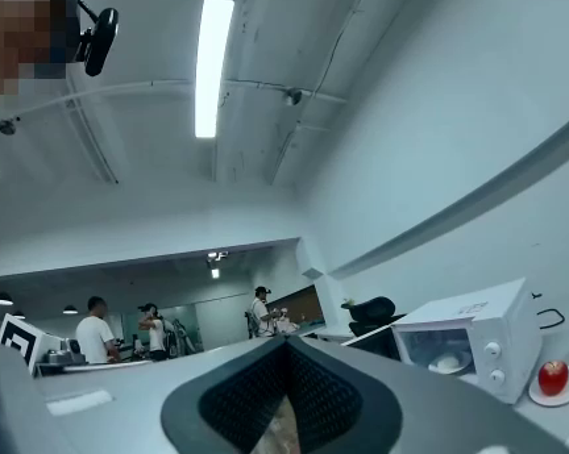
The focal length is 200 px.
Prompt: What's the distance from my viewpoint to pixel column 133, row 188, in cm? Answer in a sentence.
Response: The distance from the camera to pixel column 133, row 188 is 258.9 centimeters.

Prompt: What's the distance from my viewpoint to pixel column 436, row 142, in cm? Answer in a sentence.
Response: The distance from the camera to pixel column 436, row 142 is 119.9 centimeters.

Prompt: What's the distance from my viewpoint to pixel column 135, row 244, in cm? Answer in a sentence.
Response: The distance from the camera to pixel column 135, row 244 is 229.8 centimeters.

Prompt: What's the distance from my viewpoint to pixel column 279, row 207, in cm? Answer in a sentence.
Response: The distance from the camera to pixel column 279, row 207 is 324.3 centimeters.

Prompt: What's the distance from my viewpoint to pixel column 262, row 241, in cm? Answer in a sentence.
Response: The distance from the camera to pixel column 262, row 241 is 289.7 centimeters.

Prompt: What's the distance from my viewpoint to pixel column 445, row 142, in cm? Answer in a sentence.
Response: The distance from the camera to pixel column 445, row 142 is 113.2 centimeters.

